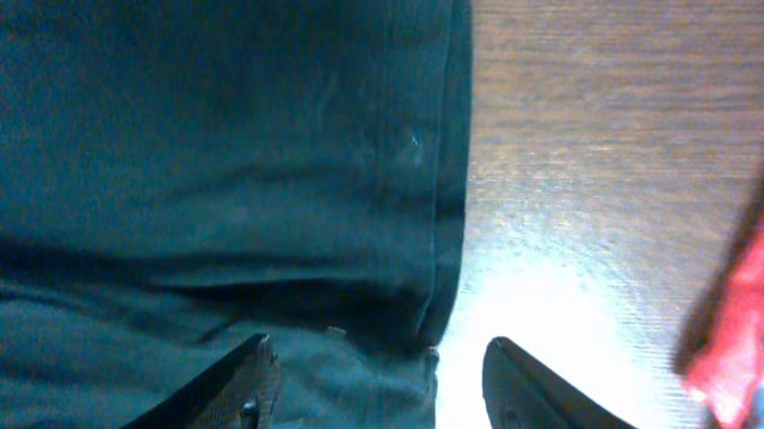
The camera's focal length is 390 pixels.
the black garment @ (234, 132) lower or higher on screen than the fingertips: Higher
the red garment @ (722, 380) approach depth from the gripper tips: 41 millimeters
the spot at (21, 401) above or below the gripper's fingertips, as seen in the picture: Below
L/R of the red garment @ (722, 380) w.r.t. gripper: Right
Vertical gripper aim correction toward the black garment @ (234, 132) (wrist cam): Up
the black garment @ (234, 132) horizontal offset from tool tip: 57 millimeters to the left
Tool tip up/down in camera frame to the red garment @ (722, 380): Down
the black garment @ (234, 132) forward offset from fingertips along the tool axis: 79 millimeters
